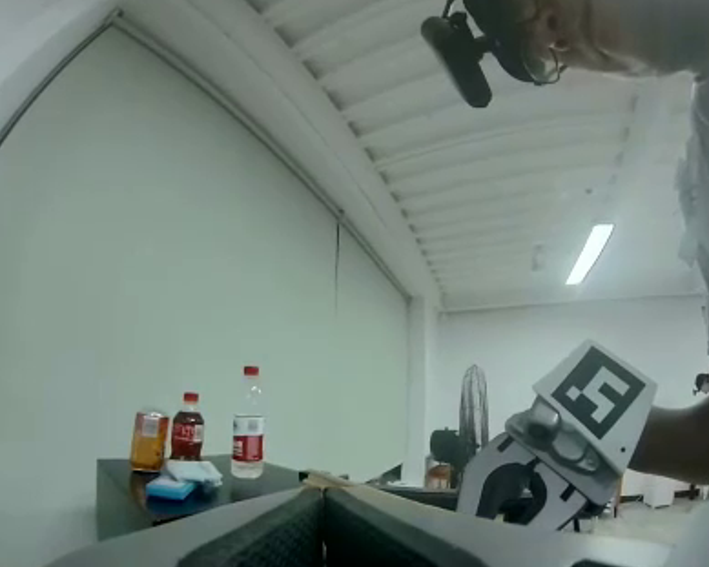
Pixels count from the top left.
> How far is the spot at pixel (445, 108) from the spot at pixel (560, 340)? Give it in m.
3.49 m
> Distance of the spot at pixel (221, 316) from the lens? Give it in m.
1.01 m
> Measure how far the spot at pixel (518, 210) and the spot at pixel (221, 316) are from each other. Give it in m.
2.61 m
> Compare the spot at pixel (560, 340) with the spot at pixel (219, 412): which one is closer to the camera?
The spot at pixel (219, 412)
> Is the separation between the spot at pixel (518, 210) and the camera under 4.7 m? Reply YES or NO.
YES
